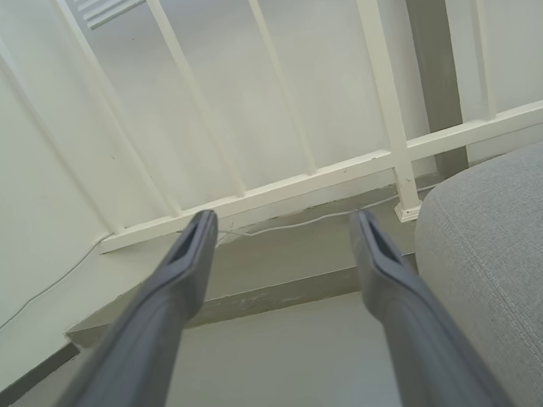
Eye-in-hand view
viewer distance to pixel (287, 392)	24.7 inches.
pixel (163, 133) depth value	40.1 inches.
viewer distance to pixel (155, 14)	26.0 inches.
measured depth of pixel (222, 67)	36.1 inches.
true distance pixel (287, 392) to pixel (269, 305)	8.9 inches.
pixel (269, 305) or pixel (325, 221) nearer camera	Pixel (269, 305).
